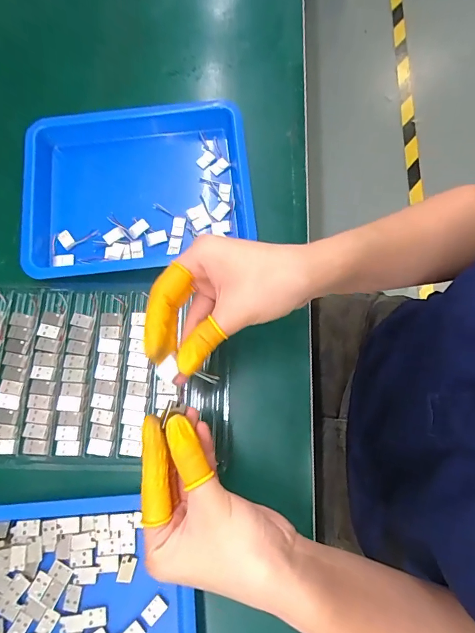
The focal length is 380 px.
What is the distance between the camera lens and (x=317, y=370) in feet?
1.702

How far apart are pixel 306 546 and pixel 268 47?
488 mm

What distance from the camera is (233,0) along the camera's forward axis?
0.453m

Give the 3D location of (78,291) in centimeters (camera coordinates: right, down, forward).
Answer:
(-15.1, -2.4, 36.0)

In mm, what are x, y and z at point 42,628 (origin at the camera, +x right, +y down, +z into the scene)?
(-148, 237, 288)

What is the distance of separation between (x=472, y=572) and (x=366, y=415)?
0.611 ft

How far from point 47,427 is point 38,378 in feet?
0.143

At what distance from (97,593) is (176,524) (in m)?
0.133

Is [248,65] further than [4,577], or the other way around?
[248,65]

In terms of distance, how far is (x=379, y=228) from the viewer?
0.280m

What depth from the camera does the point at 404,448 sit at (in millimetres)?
279

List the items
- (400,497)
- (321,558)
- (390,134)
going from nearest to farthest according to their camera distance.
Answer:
(321,558) < (400,497) < (390,134)

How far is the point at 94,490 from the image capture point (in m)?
0.301

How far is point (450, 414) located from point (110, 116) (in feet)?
1.314

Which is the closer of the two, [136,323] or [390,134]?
[136,323]

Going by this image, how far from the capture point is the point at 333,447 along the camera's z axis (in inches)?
18.53

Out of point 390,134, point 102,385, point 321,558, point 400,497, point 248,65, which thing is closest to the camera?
point 321,558

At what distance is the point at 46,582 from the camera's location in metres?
0.297

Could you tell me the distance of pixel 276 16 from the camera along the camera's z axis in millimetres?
442

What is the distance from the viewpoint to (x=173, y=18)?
446mm

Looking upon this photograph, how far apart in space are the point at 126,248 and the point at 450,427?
0.303m

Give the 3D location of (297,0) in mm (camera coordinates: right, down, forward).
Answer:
(70, -369, 444)

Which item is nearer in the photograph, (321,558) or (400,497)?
(321,558)
